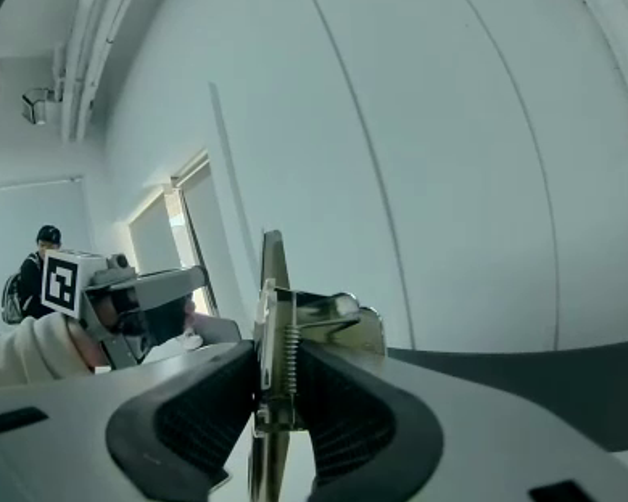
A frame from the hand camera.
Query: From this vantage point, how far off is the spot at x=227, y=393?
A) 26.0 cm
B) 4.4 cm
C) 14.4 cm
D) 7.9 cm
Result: D)
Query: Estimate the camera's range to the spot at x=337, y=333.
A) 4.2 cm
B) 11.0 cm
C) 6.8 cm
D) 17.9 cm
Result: B)
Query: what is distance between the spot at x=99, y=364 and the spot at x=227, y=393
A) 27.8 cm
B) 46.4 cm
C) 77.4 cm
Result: A)
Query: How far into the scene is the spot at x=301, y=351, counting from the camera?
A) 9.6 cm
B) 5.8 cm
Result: A)
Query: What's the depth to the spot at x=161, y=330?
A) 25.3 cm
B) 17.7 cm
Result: A)
